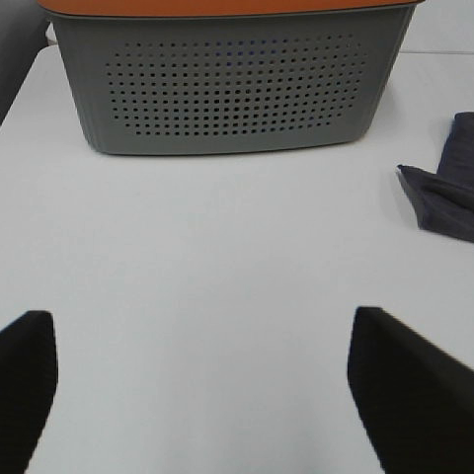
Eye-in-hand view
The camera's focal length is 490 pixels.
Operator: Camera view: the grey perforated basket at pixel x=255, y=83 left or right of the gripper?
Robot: Easy: right.
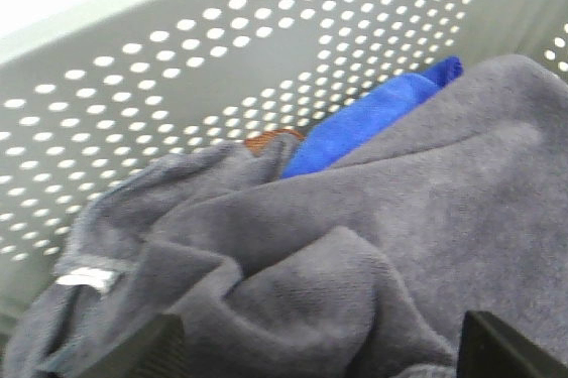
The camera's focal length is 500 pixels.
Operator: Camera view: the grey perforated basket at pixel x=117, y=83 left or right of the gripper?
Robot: Easy: left.
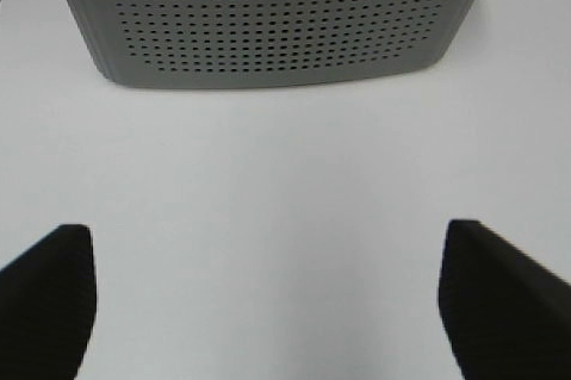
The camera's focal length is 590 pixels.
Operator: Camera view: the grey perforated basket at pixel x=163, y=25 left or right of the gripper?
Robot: Easy: left.
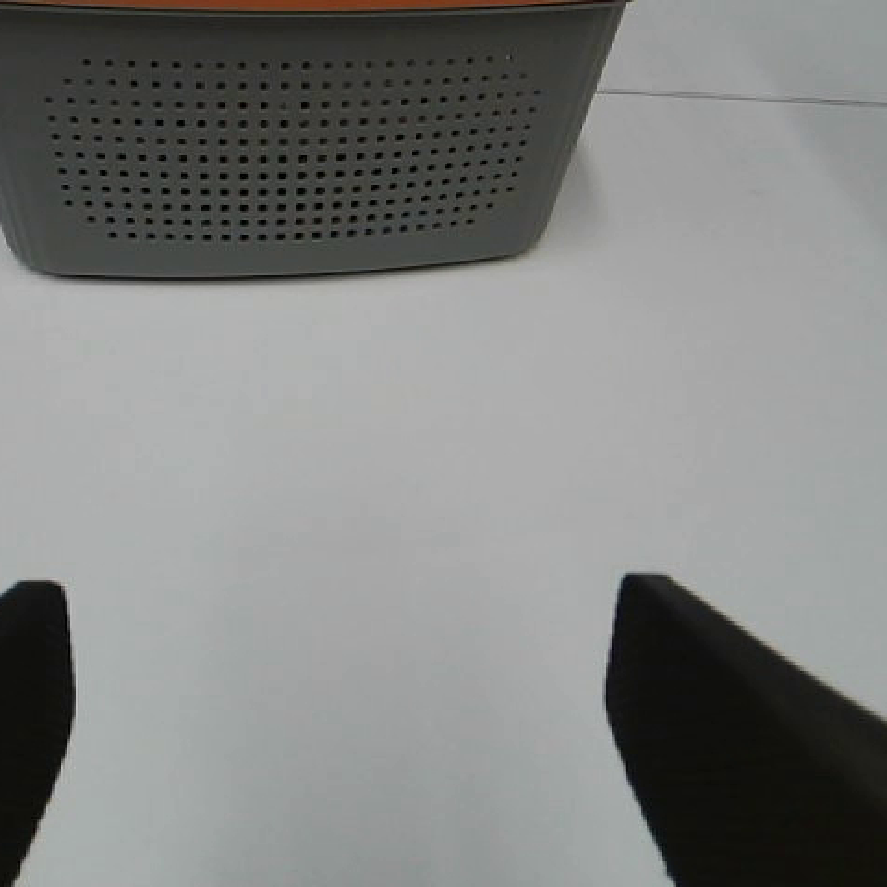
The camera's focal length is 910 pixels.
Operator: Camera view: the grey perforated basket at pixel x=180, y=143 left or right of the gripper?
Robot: Easy: left.
